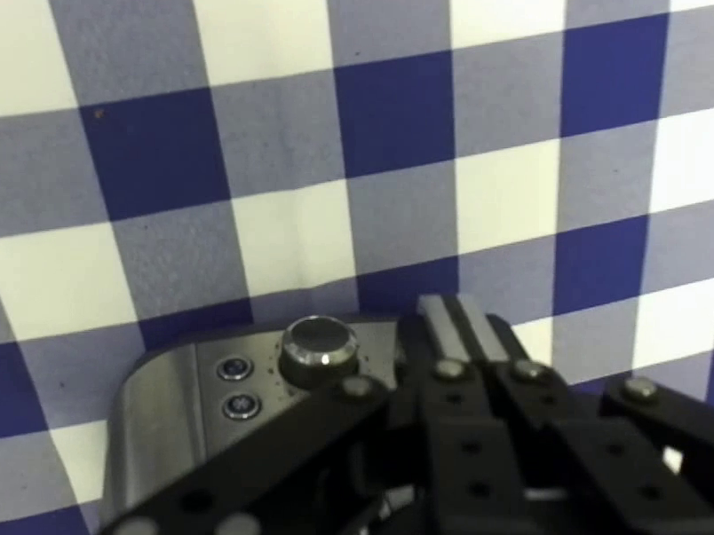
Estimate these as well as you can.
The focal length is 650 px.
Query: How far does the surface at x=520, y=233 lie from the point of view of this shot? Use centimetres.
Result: I'd say 27.5 centimetres.
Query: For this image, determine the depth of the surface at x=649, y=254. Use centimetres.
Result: Depth: 29.7 centimetres.
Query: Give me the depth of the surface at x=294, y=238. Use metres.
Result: Looks like 0.251 metres.
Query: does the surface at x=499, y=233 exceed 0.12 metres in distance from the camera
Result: Yes.
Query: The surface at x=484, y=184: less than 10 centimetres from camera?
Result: No.
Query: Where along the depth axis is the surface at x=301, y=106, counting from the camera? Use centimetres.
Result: 23.1 centimetres or so.
